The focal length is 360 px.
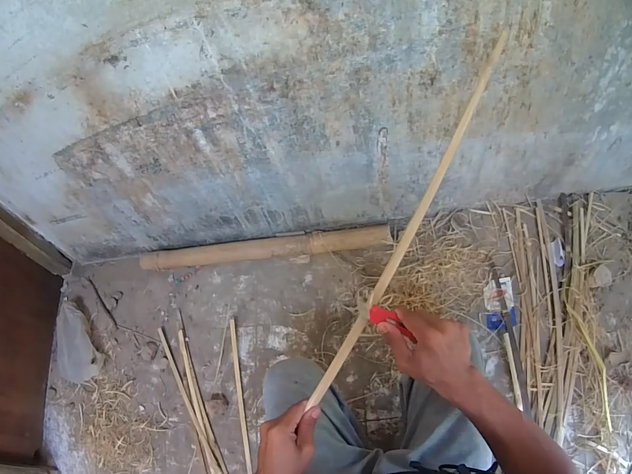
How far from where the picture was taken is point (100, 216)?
3.236ft

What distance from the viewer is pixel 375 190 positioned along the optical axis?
99.8 centimetres

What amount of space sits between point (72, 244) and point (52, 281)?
217mm

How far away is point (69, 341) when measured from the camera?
1.002 m

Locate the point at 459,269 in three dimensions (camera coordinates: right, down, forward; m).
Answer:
(0.416, 0.093, 0.981)

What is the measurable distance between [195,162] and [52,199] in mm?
512

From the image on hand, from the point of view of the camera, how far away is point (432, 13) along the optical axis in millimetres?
550

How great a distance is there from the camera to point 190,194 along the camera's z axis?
0.952 metres

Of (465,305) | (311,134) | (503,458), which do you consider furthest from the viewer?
(465,305)

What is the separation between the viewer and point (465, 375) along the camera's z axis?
1.320 ft

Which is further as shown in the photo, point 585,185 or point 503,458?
point 585,185

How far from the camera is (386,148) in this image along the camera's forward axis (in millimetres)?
858

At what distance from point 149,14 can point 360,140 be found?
21.52 inches

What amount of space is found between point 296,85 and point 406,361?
1.828 ft

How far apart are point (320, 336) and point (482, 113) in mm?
725

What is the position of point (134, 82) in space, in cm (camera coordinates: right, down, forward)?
(-37.3, -32.3, 62.8)

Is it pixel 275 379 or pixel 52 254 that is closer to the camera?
pixel 275 379

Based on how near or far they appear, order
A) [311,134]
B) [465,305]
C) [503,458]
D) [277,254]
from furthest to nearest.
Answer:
1. [277,254]
2. [465,305]
3. [311,134]
4. [503,458]

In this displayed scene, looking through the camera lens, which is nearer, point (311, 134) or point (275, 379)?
point (275, 379)

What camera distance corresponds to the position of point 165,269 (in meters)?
1.145

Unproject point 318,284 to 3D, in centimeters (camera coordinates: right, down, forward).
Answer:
(0.7, 14.0, 105.6)

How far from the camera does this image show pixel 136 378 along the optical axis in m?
0.983

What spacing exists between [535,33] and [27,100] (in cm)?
112.2
